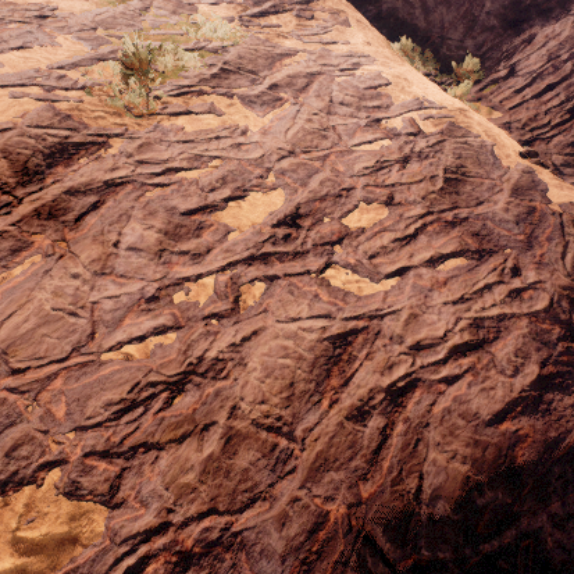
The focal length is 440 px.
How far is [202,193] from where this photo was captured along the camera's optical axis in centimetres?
422

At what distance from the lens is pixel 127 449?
124 inches

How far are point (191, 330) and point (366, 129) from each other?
3.34m

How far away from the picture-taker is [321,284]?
3.98m

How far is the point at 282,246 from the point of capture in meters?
4.12

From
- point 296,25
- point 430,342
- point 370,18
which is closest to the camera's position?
point 430,342

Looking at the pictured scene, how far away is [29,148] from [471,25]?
971 cm

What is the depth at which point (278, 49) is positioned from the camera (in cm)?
605

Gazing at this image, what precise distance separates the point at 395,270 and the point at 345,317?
0.74 meters

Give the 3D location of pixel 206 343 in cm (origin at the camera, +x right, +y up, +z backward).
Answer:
(-63, -42, -353)

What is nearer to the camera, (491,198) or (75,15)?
(491,198)

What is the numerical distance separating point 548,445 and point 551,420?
0.19 meters

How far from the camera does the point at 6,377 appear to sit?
308 centimetres

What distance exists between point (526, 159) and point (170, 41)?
15.9ft

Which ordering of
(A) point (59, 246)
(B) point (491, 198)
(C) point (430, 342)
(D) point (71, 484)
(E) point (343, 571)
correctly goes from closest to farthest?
(D) point (71, 484) → (E) point (343, 571) → (A) point (59, 246) → (C) point (430, 342) → (B) point (491, 198)

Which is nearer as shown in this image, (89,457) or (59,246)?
(89,457)

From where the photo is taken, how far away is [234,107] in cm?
501

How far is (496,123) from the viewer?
814 centimetres

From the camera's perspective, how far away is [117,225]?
3815 millimetres

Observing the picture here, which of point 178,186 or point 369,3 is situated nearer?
point 178,186

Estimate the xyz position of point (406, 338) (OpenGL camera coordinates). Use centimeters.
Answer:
(100, -41, -387)

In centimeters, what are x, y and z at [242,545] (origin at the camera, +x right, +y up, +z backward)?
(-30, -165, -313)

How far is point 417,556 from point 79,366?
8.96 feet
